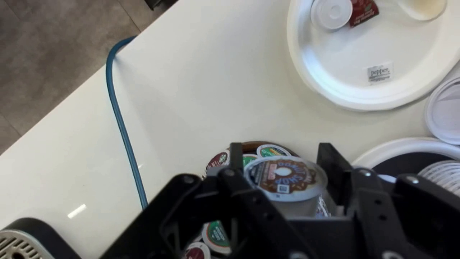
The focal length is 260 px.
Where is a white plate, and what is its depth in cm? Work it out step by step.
Pixel: (345, 57)
Edge pixels: (373, 17), (373, 110)
Size in the image = 110 - 17 = 93 px
Physical size: about 12.3 cm
Depth = focal length * physical size / size in the image = 260 * 12.3 / 93 = 34.4 cm
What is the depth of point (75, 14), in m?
1.282
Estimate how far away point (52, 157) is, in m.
0.468
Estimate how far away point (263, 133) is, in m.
0.413
